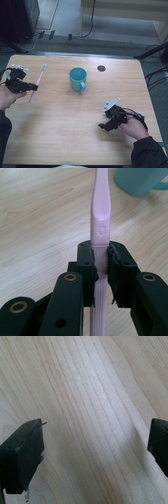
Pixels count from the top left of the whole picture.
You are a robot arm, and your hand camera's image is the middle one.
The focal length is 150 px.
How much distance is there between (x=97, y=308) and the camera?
0.346ft

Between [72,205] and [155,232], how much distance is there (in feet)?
0.471

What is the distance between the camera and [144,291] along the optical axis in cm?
6.5

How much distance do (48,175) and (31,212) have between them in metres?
0.073

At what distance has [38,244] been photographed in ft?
0.665

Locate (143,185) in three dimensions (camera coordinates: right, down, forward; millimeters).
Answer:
(93, -105, 236)

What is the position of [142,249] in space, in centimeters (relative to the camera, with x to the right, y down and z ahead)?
(9.1, -0.4, 23.6)

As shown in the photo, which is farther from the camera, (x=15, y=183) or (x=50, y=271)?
(x=15, y=183)

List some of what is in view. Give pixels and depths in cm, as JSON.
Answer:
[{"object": "mug", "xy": [145, 180], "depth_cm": 22.7}, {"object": "toothbrush", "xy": [100, 223], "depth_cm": 9.0}]

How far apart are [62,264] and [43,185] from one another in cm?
12.7

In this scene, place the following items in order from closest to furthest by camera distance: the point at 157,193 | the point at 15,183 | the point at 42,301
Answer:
the point at 42,301 < the point at 15,183 < the point at 157,193

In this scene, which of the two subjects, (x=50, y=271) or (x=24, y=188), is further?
(x=24, y=188)

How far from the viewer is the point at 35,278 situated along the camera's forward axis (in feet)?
0.621

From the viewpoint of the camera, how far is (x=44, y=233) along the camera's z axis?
209 mm

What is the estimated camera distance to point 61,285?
0.222ft

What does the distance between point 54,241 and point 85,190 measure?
0.104 m

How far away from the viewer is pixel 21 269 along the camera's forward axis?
18.8cm

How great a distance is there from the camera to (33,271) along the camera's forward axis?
0.627ft
